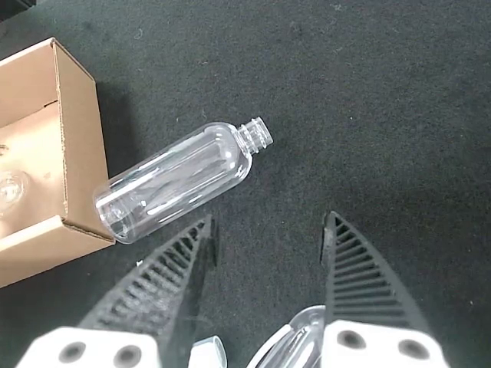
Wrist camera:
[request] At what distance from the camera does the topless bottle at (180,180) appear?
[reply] around 20.3 cm
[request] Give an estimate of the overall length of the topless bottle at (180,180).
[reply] around 11.0 cm
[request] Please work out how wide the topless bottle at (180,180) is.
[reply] around 4.0 cm
